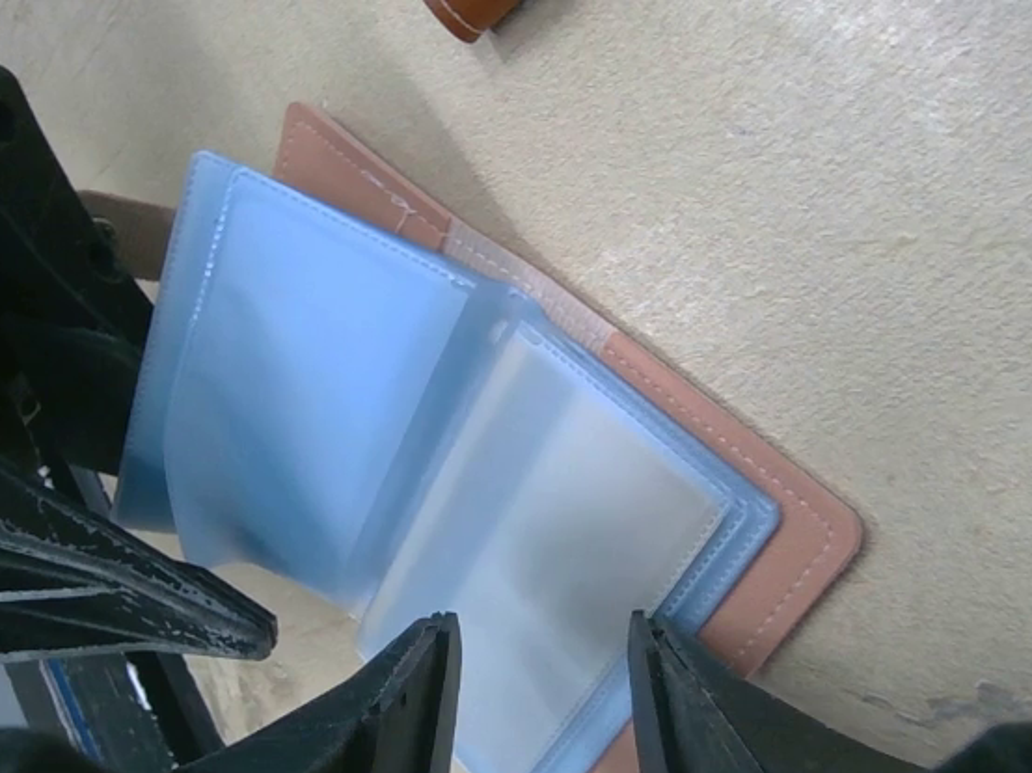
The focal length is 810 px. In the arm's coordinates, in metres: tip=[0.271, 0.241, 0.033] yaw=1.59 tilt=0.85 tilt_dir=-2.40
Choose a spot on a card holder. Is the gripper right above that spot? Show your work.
Card holder: at (390, 446)
Going straight down, the gripper lands at: (601, 624)
Offset right in the image: about -0.047 m
Offset up in the image: about 0.034 m
Image right, in the arm's axes = (cos(yaw), sin(yaw)) = (cos(1.59), sin(1.59)) = (-0.019, 1.000)
Image up, in the arm's axes = (-sin(yaw), cos(yaw)) = (-1.000, -0.019)
Move = offset right * image right + offset up * image up = -0.047 * (-0.019, 1.000) + 0.034 * (-1.000, -0.019) = (-0.033, -0.048) m
Goal = tip + move = (0.271, 0.241) + (-0.033, -0.048) = (0.238, 0.193) m
Distance to move = sqrt((-0.033)^2 + (-0.048)^2) = 0.058 m
Lined up (within 0.02 m)? 0.058 >= 0.02, so no
